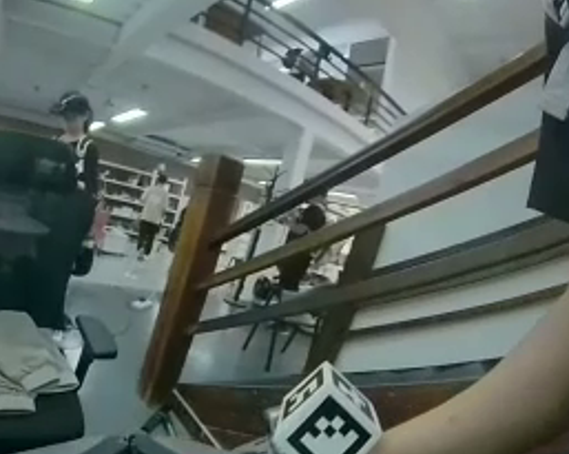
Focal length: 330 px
**Depth estimate for the spot at pixel (251,34), please.
1: 14 ft
2: 9 ft**
1

**Is the spot at pixel (377,100) or the spot at pixel (291,94) the nearer one?
1: the spot at pixel (377,100)
2: the spot at pixel (291,94)**
2

**Calculate the distance from the spot at pixel (209,373) to the spot at pixel (251,337). Roughly is fine.**
2 ft

**What depth would a depth sensor at the camera report for the spot at pixel (209,373)?
1: 17 ft
2: 8 ft**
2

**Estimate how far from the lens the spot at pixel (353,87) is.
1: 18 ft
2: 25 ft
3: 13 ft**
1

**Taking 20 ft as the threshold, is the spot at pixel (251,337) beyond it from the camera?
1: No
2: Yes**
1

**Camera distance of the spot at pixel (410,94)?
1: 18 ft
2: 32 ft
3: 10 ft
4: 55 ft**
1

**So how far is the spot at pixel (291,94) from the spot at pixel (410,94)?
1: 15 ft
2: 8 ft**
2

